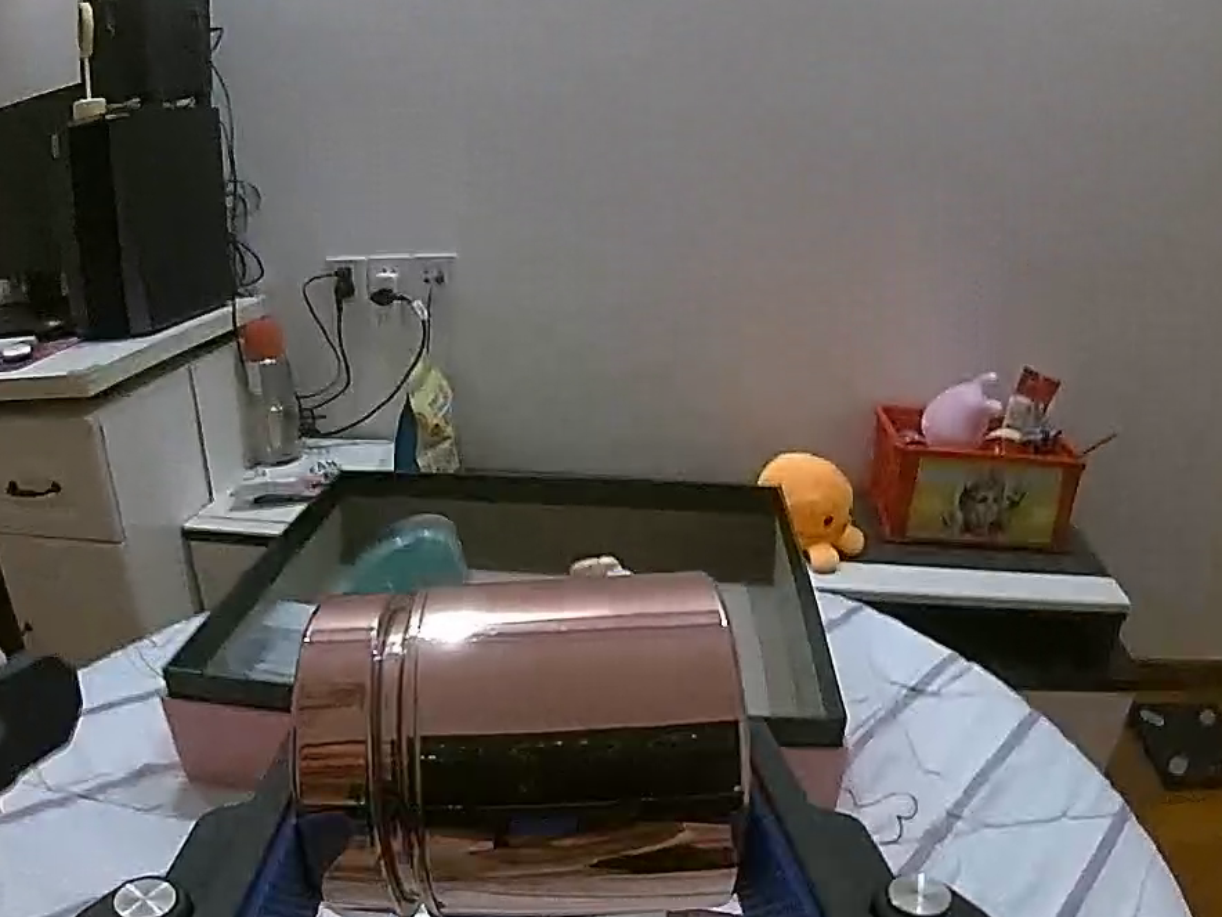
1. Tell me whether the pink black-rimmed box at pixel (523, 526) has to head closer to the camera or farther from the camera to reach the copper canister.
Closer.
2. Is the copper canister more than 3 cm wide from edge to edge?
Yes.
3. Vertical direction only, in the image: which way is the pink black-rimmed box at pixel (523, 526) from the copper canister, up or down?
Up.
